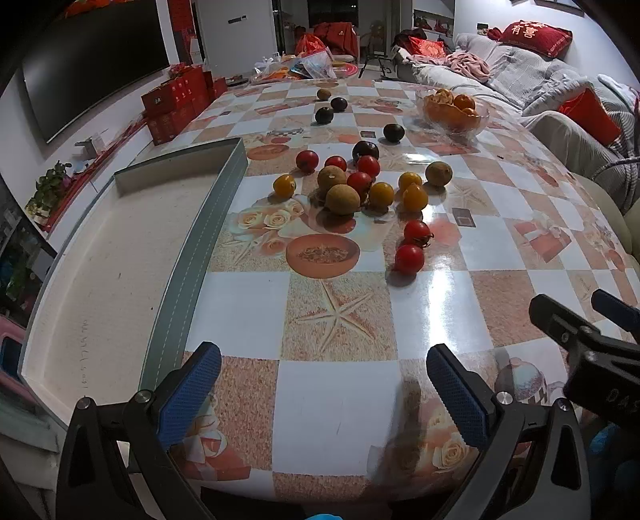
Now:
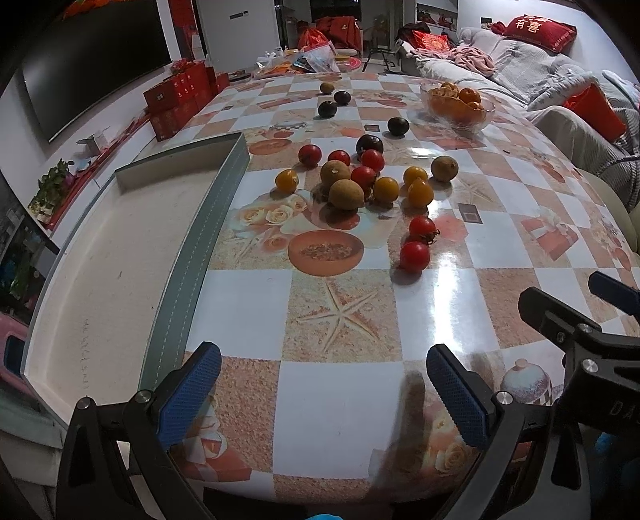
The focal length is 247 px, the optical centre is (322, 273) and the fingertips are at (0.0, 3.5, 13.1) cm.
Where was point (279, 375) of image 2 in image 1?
[278, 373]
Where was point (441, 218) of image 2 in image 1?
[436, 222]
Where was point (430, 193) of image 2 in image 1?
[424, 198]
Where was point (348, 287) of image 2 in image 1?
[345, 289]
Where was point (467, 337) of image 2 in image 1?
[462, 337]
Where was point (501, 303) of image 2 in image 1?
[494, 303]
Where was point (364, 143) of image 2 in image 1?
[360, 149]
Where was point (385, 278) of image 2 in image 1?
[380, 280]
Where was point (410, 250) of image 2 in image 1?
[405, 253]
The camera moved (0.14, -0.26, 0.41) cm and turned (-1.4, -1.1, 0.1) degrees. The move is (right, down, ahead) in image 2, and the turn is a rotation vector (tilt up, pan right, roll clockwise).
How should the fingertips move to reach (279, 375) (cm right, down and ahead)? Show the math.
Match in image 1: (278, 373)
Lens distortion: small
Corrected for the turn = (278, 373) rotated by (1.4, 1.1, -0.1) degrees = (283, 366)
Disparity in y = 366 - 375 = -9 px, too small to triangulate
Depth ≈ 12.3 cm
Right of the camera ≈ -2.3 cm
Down from the camera ≈ 5.4 cm
Offset = (right, down, depth) - fingertips = (-2.3, 5.4, 12.3) - (0.0, 3.5, 13.1) = (-2.3, 1.9, -0.8) cm
Would the fingertips close on that exact spot? maybe
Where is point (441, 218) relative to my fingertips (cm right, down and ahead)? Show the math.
Match in image 1: (436, 222)
Lens distortion: too large to triangulate
Depth ≈ 18.2 cm
Right of the camera ≈ 9.8 cm
Down from the camera ≈ -4.5 cm
Offset = (right, down, depth) - fingertips = (9.8, -4.5, 18.2) - (0.0, 3.5, 13.1) = (9.8, -8.0, 5.1) cm
Would the fingertips close on that exact spot? no
